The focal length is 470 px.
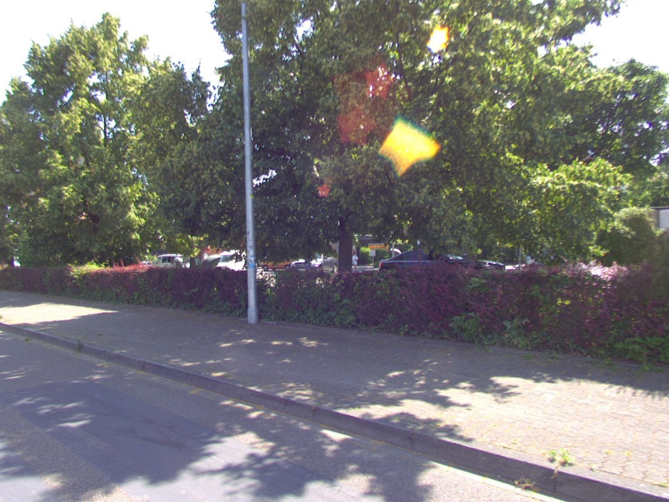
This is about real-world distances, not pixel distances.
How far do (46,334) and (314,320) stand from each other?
518cm

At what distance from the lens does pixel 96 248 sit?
15605 millimetres

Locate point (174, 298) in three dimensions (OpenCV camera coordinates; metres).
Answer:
(-3.83, 1.12, 10.84)

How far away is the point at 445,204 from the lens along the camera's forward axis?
23.4 feet

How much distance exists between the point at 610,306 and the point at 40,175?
16.5m

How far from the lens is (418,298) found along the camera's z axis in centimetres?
724

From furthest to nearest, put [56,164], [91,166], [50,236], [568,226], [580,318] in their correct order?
[91,166] > [50,236] > [56,164] > [568,226] > [580,318]

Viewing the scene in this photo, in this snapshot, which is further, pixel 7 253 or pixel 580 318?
pixel 7 253

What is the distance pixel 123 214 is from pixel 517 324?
13923 millimetres

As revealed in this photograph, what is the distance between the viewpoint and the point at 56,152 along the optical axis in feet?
57.6

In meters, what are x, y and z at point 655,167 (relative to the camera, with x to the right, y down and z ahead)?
(11.55, -2.93, 18.41)

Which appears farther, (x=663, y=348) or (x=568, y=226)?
(x=568, y=226)

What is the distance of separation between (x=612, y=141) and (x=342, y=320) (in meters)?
15.3

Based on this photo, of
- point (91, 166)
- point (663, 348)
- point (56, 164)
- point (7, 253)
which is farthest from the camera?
point (7, 253)

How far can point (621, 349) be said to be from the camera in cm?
584

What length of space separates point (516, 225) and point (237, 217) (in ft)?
18.8

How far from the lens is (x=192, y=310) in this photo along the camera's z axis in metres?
10.4

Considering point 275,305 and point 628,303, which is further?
point 275,305

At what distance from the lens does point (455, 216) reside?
764cm

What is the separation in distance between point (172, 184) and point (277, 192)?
244cm

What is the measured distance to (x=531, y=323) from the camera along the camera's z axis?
251 inches

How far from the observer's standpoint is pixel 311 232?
9577 mm

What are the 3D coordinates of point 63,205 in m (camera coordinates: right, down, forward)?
(-8.98, -1.47, 14.63)
